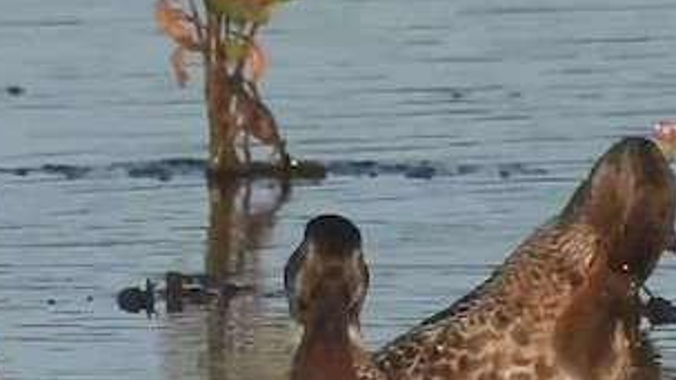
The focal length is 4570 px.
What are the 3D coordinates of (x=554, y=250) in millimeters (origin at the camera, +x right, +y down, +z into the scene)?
(520, 144, 10950)

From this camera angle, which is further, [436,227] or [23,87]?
[23,87]

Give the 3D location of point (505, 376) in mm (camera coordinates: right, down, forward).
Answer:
(397, 441, 10789)

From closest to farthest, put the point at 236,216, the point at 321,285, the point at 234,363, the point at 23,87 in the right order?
the point at 321,285
the point at 234,363
the point at 236,216
the point at 23,87

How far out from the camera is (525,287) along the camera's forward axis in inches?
428

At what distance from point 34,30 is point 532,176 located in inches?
175

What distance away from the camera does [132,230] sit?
49.0 feet

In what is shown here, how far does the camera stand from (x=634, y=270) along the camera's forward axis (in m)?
11.0

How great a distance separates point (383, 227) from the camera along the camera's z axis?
1473cm

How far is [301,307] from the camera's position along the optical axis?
31.5 feet

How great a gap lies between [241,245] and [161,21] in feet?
4.23

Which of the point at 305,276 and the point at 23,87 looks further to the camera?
the point at 23,87

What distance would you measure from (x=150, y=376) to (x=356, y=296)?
2.83 m

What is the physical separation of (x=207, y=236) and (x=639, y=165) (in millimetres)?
4182

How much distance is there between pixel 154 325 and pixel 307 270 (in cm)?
362

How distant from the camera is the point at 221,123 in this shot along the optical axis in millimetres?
15876

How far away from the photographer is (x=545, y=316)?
10822 mm

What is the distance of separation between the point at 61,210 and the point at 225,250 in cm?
84

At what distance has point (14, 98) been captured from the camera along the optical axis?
17812mm

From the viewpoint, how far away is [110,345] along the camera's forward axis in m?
12.8

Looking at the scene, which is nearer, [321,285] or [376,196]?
[321,285]

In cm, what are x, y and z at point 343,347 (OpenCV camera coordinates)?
(1, 33, 950)

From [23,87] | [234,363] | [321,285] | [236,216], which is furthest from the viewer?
[23,87]
